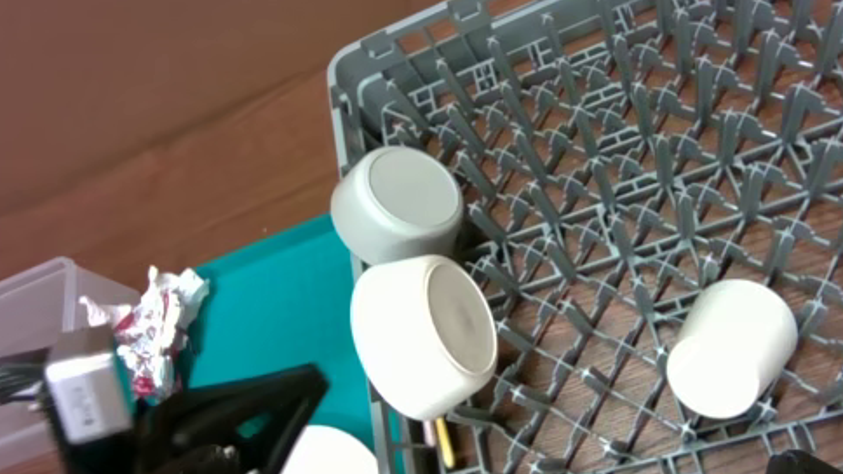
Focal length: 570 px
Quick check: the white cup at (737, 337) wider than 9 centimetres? No
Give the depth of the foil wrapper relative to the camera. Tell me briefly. The range from the camera to the foil wrapper is 59.0 centimetres.
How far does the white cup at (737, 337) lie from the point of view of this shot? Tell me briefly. The camera sees the white cup at (737, 337) at a depth of 34.8 centimetres.
